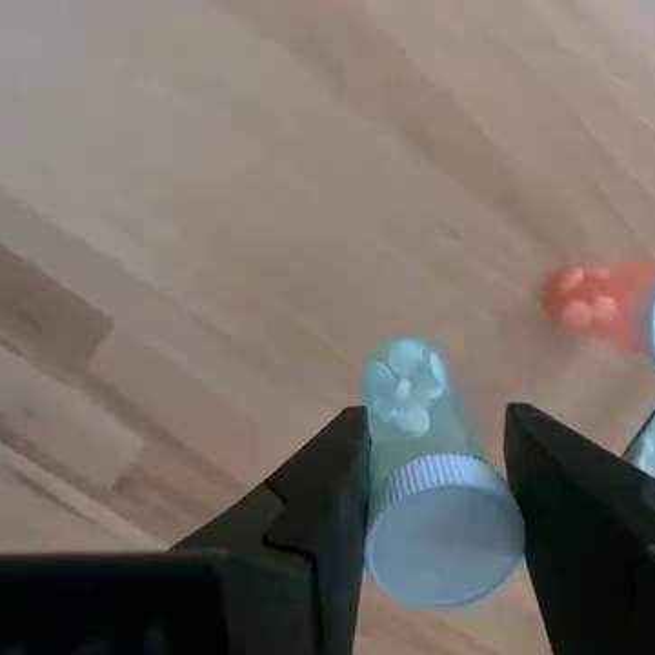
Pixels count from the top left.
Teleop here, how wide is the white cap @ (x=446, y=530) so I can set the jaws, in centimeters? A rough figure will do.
2 cm.
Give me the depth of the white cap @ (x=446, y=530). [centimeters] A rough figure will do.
9 cm.
